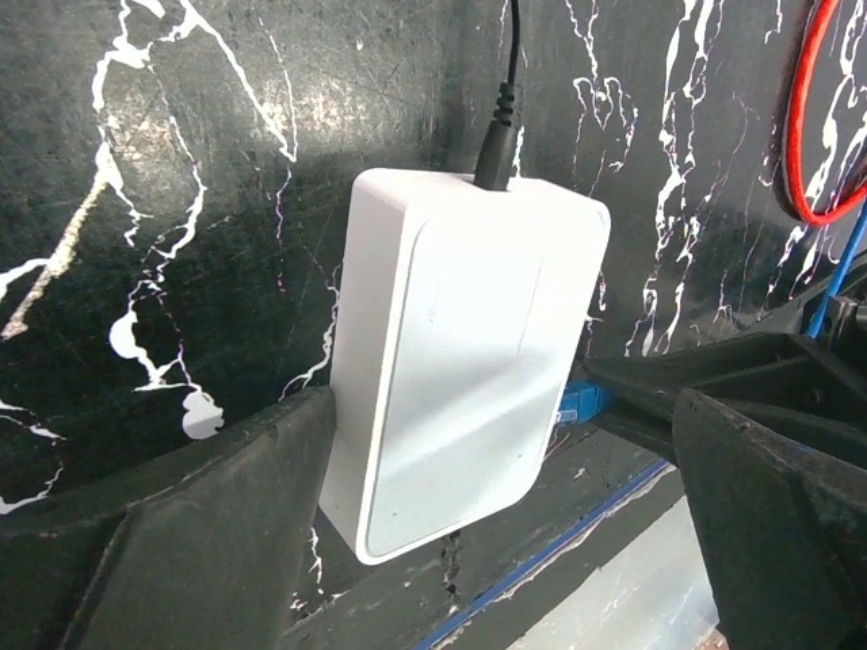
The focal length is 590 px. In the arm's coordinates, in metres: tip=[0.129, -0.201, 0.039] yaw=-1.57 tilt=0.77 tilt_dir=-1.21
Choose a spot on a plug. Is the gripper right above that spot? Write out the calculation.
Plug: pixel (580, 401)
Spot straight below the gripper: (483, 387)
Offset right in the picture ≈ 0.050 m
Offset up in the picture ≈ -0.041 m
Picture right, in the arm's axes = (cos(yaw), sin(yaw)) = (cos(-1.57), sin(-1.57)) = (0.001, -1.000)
Picture up, in the arm's axes = (-sin(yaw), cos(yaw)) = (1.000, 0.001)
Move = offset right × picture right + offset up × picture up = 0.050 × (0.001, -1.000) + (-0.041) × (1.000, 0.001) = (-0.041, -0.050) m
Goal = tip + move = (0.129, -0.201) + (-0.041, -0.050) = (0.088, -0.251) m
Distance to move = √((-0.041)² + (-0.050)²) = 0.065 m
Lined up (within 0.02 m)? 0.065 ≥ 0.02, so no
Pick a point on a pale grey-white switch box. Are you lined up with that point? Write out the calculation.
Pale grey-white switch box: pixel (468, 352)
Spot straight below the gripper: (483, 387)
Offset right in the picture ≈ -0.004 m
Offset up in the picture ≈ 0.014 m
Picture right, in the arm's axes = (cos(yaw), sin(yaw)) = (cos(-1.57), sin(-1.57)) = (0.001, -1.000)
Picture up, in the arm's axes = (-sin(yaw), cos(yaw)) = (1.000, 0.001)
Move = offset right × picture right + offset up × picture up = -0.004 × (0.001, -1.000) + 0.014 × (1.000, 0.001) = (0.014, 0.004) m
Goal = tip + move = (0.129, -0.201) + (0.014, 0.004) = (0.143, -0.197) m
Distance to move = √(0.014² + 0.004²) = 0.015 m
Lined up (within 0.02 m)? 0.015 < 0.02, so yes
